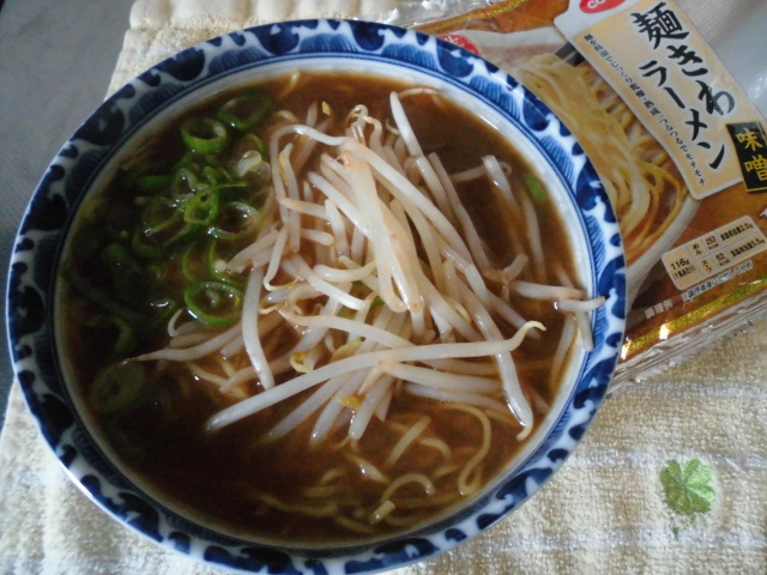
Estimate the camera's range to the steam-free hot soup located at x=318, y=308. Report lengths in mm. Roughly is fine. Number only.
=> 315
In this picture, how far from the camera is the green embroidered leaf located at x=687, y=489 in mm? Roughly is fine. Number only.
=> 345
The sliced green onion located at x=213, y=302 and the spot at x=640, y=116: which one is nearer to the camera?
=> sliced green onion located at x=213, y=302
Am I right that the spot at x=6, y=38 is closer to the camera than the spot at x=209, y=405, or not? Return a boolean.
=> False
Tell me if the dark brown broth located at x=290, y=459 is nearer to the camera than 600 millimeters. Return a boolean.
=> True
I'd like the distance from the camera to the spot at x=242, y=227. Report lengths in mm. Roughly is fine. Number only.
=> 325
